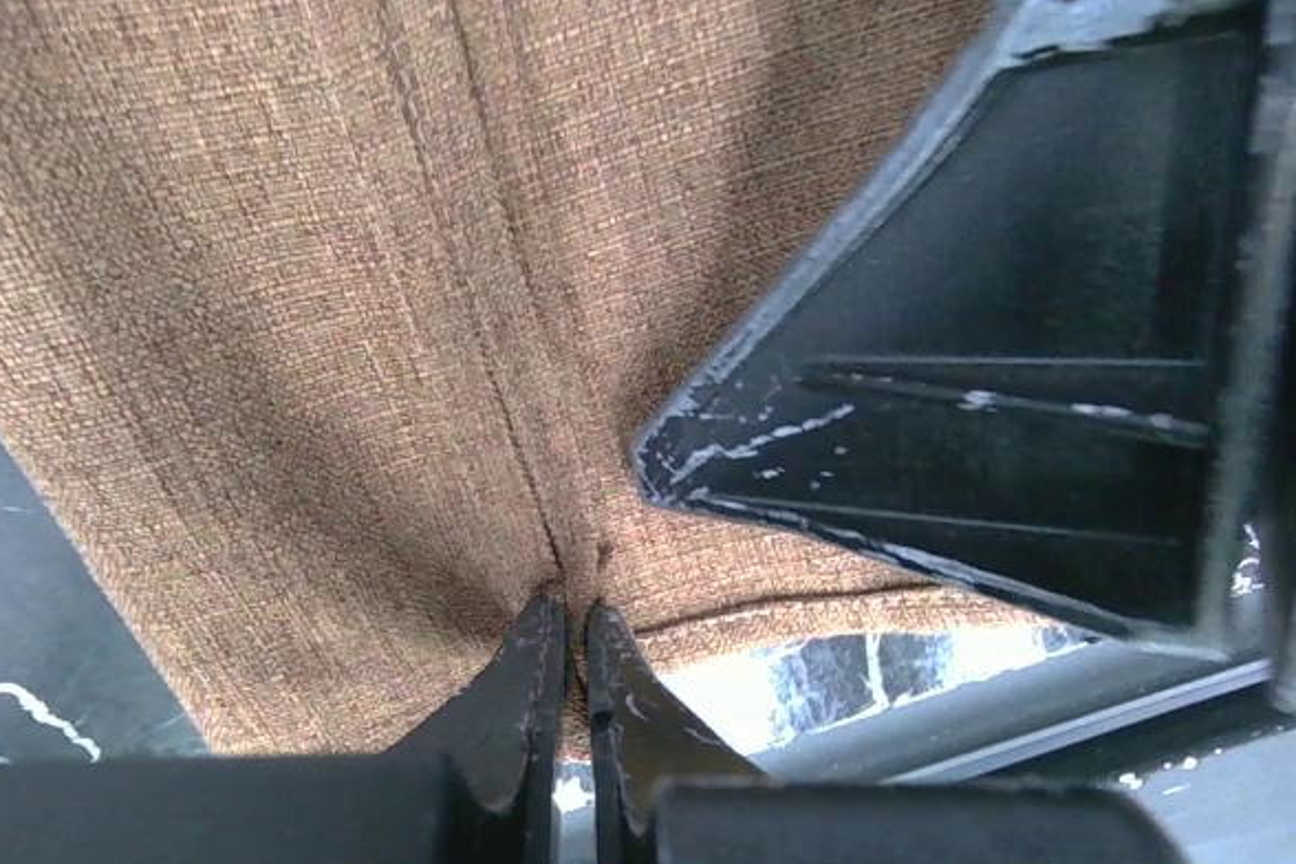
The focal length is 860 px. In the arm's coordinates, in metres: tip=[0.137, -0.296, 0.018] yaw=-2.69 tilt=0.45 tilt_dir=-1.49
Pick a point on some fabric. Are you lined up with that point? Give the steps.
Fabric: pixel (318, 276)
Going straight down, the gripper lands at: (582, 626)
Error right in the image ≈ -0.037 m
Error up in the image ≈ 0.059 m
Image right, in the arm's axes = (cos(yaw), sin(yaw)) = (cos(-2.69), sin(-2.69)) = (-0.900, -0.436)
Image up, in the arm's axes = (-sin(yaw), cos(yaw)) = (0.436, -0.900)
Move = error right × image right + error up × image up = -0.037 × (-0.900, -0.436) + 0.059 × (0.436, -0.900) = (0.059, -0.037) m
New position = tip + move = (0.137, -0.296) + (0.059, -0.037) = (0.196, -0.333) m
Distance to move = √(0.059² + (-0.037)²) = 0.070 m
Lined up (within 0.02 m)? 0.070 ≥ 0.02, so no
